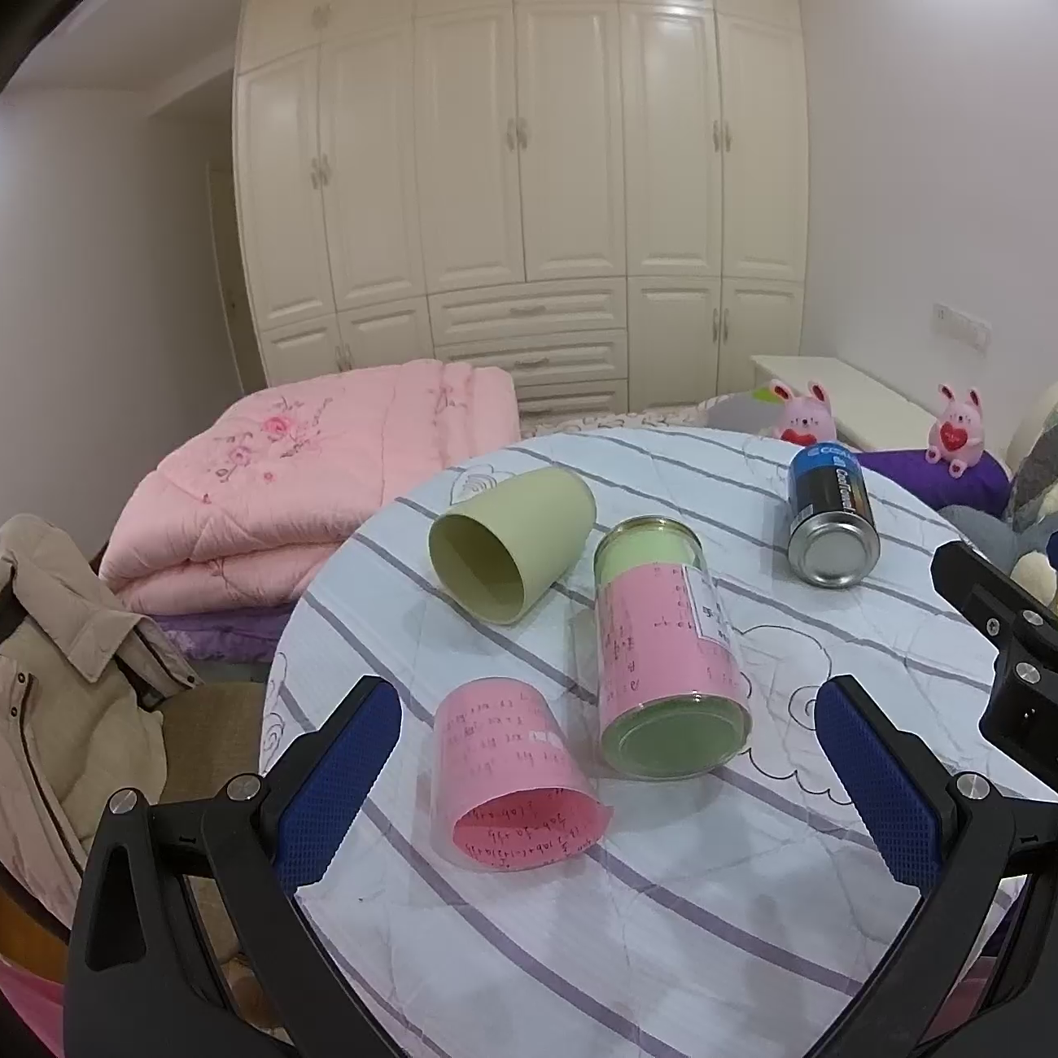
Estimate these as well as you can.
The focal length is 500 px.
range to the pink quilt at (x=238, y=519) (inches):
28.3
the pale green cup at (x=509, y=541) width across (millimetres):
73
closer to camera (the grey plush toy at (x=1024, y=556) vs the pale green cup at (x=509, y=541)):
pale green cup
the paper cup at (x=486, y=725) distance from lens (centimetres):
18.5
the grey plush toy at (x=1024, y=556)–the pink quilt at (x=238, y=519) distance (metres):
1.331
